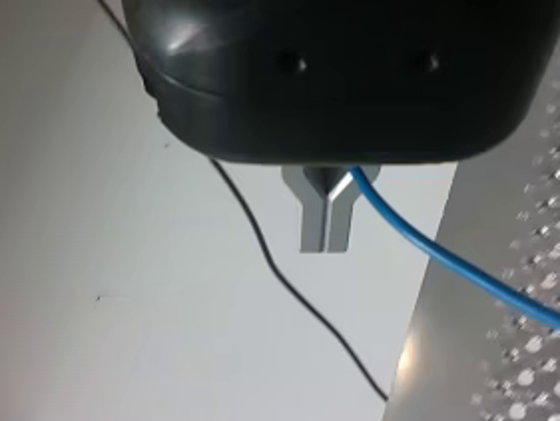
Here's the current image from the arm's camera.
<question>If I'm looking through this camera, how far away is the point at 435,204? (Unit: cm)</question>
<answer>109.5</answer>
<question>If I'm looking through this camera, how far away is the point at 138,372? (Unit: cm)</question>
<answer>127.0</answer>
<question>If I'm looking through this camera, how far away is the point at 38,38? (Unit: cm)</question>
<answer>192.6</answer>
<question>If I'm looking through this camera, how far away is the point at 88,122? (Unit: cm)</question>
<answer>166.4</answer>
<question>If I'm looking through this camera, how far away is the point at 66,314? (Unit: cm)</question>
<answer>141.7</answer>
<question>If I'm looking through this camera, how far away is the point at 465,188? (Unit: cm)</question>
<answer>41.1</answer>
